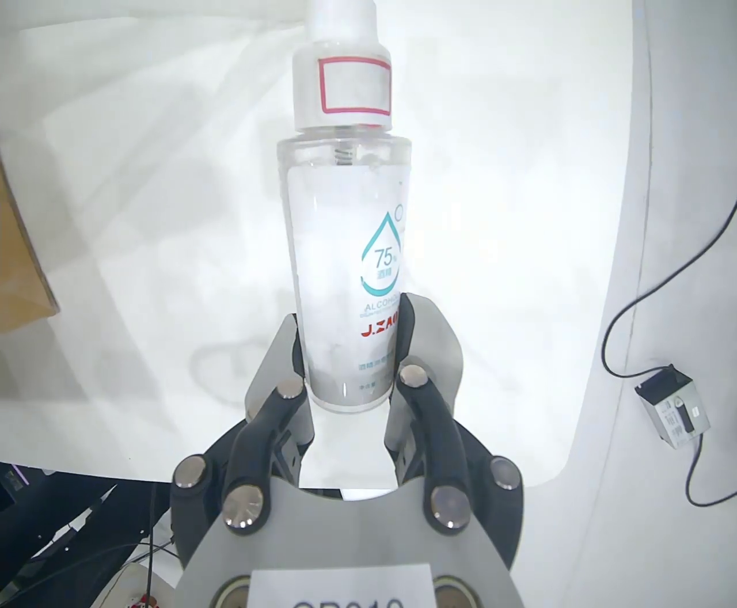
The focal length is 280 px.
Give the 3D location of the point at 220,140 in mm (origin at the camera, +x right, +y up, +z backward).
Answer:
(-83, 97, -162)

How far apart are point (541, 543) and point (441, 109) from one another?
1.55 meters

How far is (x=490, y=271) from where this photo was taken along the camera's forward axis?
0.17 metres

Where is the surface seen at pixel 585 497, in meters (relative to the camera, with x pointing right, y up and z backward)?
(0.820, -0.698, -0.965)

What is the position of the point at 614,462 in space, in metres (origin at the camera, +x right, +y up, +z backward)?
(0.873, -0.541, -0.906)

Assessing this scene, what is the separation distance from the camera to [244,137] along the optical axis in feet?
0.53

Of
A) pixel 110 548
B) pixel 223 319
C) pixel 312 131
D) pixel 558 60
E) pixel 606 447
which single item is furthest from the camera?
pixel 606 447

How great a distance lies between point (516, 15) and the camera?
0.13 metres

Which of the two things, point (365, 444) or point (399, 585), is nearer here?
point (399, 585)

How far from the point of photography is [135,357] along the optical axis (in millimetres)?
224

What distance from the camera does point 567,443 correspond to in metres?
0.20

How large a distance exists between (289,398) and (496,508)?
5.9 cm

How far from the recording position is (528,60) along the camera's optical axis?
13.2 centimetres

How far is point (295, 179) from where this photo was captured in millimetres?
72

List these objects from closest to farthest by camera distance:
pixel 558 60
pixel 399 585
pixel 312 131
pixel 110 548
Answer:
1. pixel 399 585
2. pixel 312 131
3. pixel 558 60
4. pixel 110 548

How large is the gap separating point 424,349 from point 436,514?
0.04 m

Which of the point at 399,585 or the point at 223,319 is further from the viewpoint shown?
the point at 223,319

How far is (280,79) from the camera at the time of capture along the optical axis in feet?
0.48

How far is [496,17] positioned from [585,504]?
1439mm

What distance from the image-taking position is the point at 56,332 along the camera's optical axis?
0.735 ft

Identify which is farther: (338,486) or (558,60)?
(338,486)

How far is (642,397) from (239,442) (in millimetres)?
1130

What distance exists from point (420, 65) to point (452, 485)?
18.1cm
